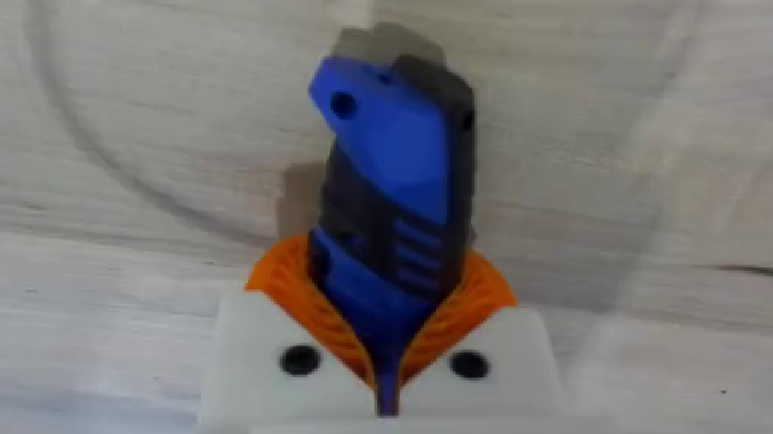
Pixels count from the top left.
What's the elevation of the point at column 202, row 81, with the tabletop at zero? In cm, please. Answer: About 0.0 cm
